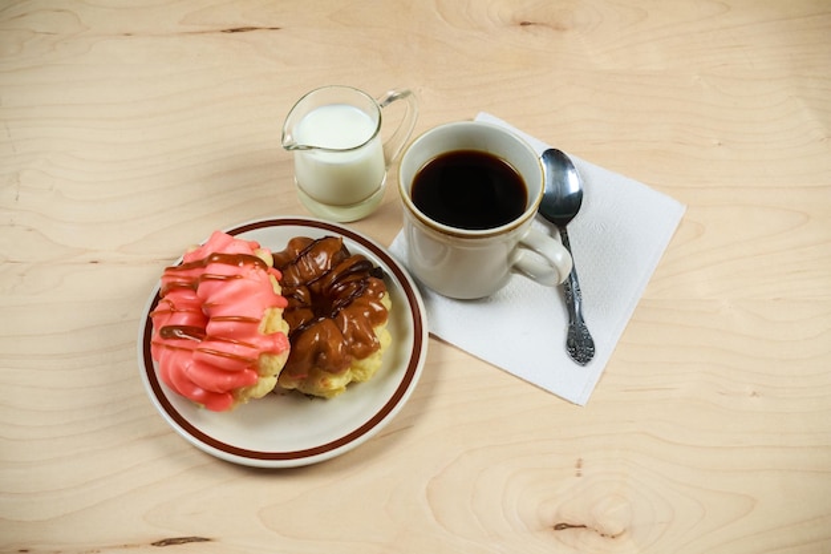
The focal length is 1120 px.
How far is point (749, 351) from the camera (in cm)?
68.9
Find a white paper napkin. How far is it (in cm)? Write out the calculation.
Position in the image: (539, 310)
Edges: (486, 360), (667, 195)
Size in pixels = sqrt((667 - 486)^2 + (360 - 195)^2) = 245 px
True size: about 15.3 cm
Depth = focal length * true size / size in pixels = 1120 * 15.3 / 245 = 69.9 cm
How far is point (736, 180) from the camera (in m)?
0.754
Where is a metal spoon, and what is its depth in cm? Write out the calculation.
Position in the image: (560, 215)
Edges: (555, 149), (582, 364)
Size in pixels = sqrt((582 - 555)^2 + (364 - 149)^2) = 217 px
True size: about 14.0 cm
Depth = focal length * true size / size in pixels = 1120 * 14.0 / 217 = 72.3 cm
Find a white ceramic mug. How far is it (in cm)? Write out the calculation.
Position in the image: (478, 246)
Edges: (440, 126), (503, 284)
Size in pixels = sqrt((503 - 440)^2 + (284 - 126)^2) = 170 px
True size: about 10.1 cm
Depth = focal length * true size / size in pixels = 1120 * 10.1 / 170 = 66.5 cm
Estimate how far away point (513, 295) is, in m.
0.701
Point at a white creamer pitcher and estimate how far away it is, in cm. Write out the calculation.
Position in the image: (344, 149)
Edges: (321, 217), (364, 92)
Size in pixels = sqrt((364 - 321)^2 + (217 - 92)^2) = 132 px
True size: about 8.3 cm
Depth = focal length * true size / size in pixels = 1120 * 8.3 / 132 = 70.4 cm
